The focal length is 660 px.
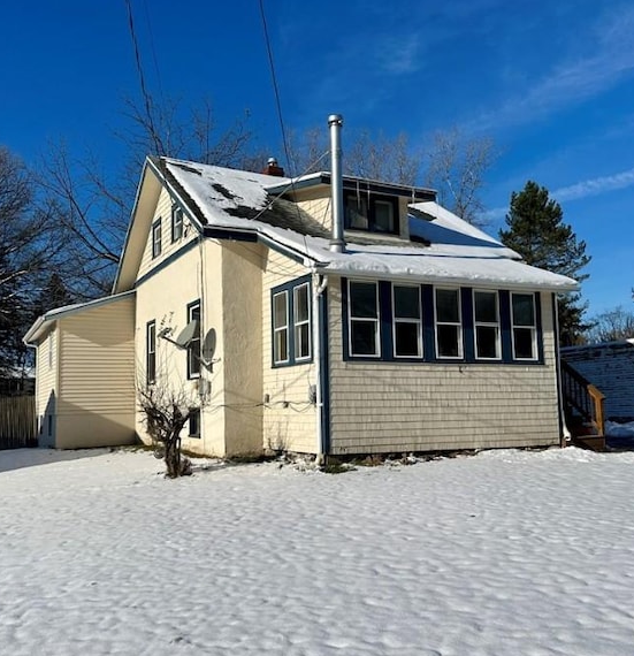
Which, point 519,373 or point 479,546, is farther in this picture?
point 519,373

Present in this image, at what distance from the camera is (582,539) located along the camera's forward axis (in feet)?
19.8

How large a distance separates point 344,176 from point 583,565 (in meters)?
9.68

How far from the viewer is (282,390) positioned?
1197cm

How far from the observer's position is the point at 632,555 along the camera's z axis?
5452 millimetres

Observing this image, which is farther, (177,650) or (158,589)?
(158,589)

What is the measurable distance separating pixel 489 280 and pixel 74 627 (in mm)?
9715

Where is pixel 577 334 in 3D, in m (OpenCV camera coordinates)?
(14.12, 0.34, 35.68)

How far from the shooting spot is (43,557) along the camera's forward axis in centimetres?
622

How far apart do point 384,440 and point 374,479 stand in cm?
159

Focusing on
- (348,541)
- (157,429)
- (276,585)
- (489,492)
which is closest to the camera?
(276,585)

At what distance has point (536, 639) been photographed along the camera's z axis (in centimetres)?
380

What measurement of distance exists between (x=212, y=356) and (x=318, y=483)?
4.09 m

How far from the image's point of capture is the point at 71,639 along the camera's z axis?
163 inches

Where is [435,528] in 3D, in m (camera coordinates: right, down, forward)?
(1.21, 2.05, 6.67)

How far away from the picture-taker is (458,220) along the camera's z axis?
1848 centimetres

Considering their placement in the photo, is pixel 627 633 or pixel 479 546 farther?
pixel 479 546

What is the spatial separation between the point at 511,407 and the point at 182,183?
8.34 metres

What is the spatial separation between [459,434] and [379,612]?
792 centimetres

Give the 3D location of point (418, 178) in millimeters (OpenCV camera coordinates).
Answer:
(4793, -7049, 31261)

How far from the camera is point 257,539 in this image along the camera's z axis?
21.5 ft

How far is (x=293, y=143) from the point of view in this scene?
1292 inches

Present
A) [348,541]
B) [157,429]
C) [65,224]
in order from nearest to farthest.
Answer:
[348,541], [157,429], [65,224]
